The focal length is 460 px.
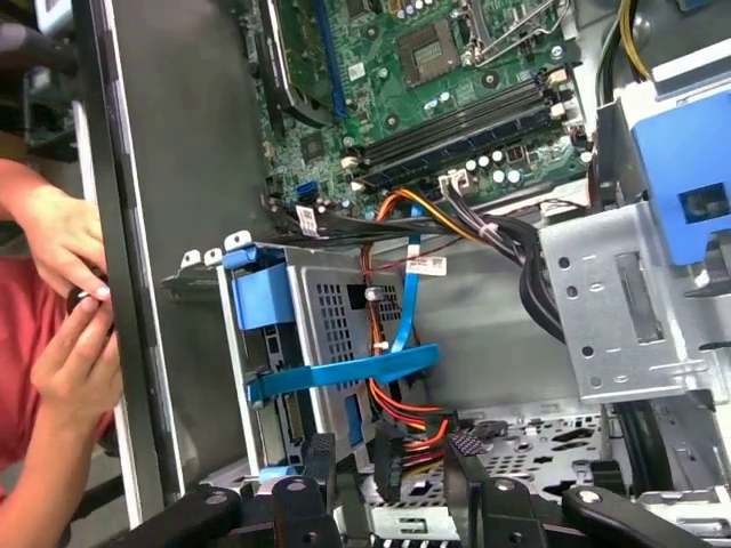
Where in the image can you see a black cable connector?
(388, 462)

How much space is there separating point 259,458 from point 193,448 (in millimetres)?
56

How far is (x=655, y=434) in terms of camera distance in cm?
15.3

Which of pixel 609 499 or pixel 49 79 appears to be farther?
pixel 49 79

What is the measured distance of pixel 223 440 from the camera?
0.278m

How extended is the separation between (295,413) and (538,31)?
27.1cm

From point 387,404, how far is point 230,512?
0.156 m

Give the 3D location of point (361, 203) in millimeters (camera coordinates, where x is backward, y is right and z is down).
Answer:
(-352, -1, -58)

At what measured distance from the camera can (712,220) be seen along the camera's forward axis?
126 millimetres

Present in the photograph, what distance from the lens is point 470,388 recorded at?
33.0 cm

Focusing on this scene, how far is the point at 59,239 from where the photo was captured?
0.482m

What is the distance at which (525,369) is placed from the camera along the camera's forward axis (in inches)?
12.25

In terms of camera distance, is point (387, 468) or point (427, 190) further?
point (427, 190)

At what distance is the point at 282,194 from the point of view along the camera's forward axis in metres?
0.387

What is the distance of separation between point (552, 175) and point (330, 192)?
0.544 feet

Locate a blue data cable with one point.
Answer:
(344, 370)

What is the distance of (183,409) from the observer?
0.259 metres

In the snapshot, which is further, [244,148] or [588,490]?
[244,148]

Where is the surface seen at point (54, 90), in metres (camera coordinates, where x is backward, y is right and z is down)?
(-1.806, -1.243, -0.760)
